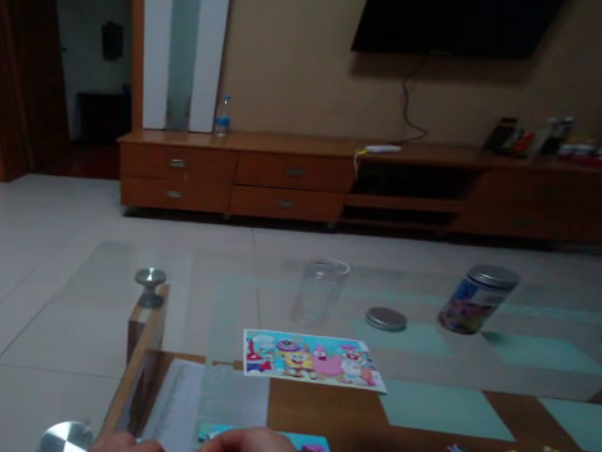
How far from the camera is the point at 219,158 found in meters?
1.635

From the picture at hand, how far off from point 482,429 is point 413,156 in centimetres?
171.1

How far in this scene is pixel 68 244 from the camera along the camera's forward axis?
142.2 cm

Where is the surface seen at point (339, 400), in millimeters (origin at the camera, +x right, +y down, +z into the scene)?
(81, 492, 863)

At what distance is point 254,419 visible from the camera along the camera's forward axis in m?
0.700

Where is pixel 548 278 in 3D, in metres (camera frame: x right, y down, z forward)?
(0.999, 0.321, 2.084)

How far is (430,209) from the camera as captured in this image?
199.1cm

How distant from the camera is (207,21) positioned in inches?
67.78

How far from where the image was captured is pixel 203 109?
1847 millimetres

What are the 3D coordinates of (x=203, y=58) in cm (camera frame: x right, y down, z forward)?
(-42.4, -92.9, 178.9)

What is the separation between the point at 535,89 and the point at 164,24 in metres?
1.553

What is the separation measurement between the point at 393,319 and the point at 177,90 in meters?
1.672

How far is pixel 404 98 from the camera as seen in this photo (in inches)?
80.35

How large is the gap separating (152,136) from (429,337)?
1.687 metres

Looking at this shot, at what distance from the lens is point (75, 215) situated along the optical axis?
5.656 ft

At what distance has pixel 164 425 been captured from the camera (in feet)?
2.005
